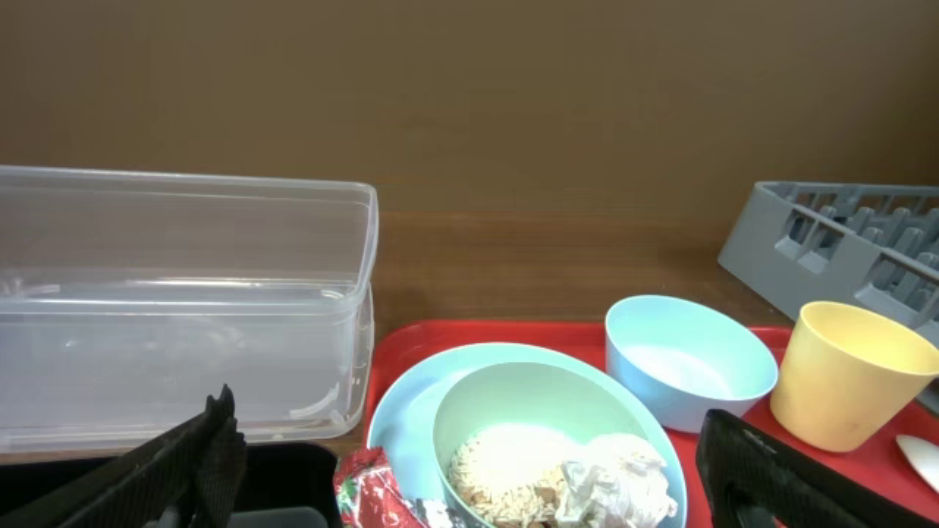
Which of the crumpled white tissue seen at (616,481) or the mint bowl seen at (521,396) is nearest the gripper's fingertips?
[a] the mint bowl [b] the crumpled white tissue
[b] the crumpled white tissue
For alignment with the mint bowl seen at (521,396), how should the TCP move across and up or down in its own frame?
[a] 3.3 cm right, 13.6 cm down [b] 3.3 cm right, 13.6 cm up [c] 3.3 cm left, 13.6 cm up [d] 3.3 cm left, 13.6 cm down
[a] 3.3 cm right, 13.6 cm down
